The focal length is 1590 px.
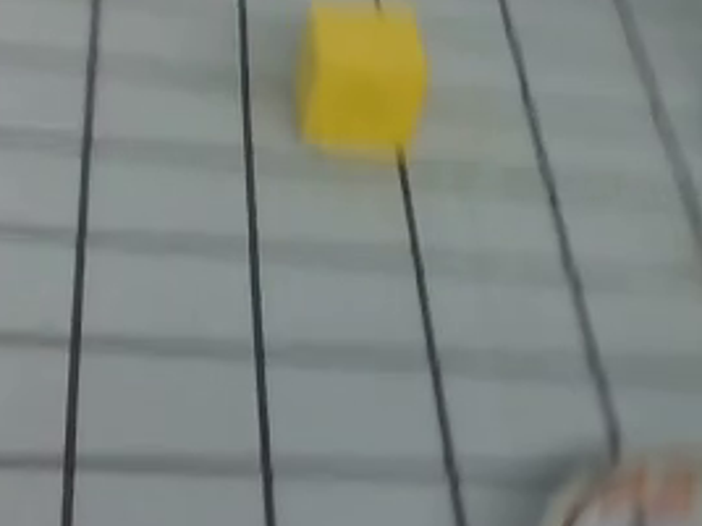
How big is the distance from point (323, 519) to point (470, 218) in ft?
0.427

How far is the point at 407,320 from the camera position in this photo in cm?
45.4

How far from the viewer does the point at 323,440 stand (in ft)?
1.368

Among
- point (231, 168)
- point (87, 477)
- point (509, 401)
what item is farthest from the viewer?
point (231, 168)

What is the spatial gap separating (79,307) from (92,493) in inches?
2.48

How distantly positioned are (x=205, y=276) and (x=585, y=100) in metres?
0.167

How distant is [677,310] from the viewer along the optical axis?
47.8cm

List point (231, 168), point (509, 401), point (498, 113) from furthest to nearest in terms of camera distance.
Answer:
point (498, 113) → point (231, 168) → point (509, 401)

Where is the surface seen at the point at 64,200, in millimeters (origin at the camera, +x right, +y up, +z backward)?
(-82, 18, -467)

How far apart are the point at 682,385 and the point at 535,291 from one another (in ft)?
0.171

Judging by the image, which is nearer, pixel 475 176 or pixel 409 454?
pixel 409 454

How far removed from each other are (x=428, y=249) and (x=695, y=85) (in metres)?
0.150

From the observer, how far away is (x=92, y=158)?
18.98 inches

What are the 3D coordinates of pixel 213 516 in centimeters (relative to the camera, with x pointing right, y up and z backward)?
(-3.3, -6.2, -39.4)

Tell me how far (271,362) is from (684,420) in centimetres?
11.7

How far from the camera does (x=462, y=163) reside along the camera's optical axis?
512 mm

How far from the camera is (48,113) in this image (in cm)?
49.3

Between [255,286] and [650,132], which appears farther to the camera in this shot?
[650,132]

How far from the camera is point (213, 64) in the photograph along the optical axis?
0.526 meters

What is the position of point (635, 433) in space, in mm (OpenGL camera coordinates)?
(79, -47, -437)

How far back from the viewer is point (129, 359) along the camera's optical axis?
1.398 ft

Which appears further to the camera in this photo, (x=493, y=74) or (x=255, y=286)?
(x=493, y=74)

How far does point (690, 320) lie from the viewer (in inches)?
18.70
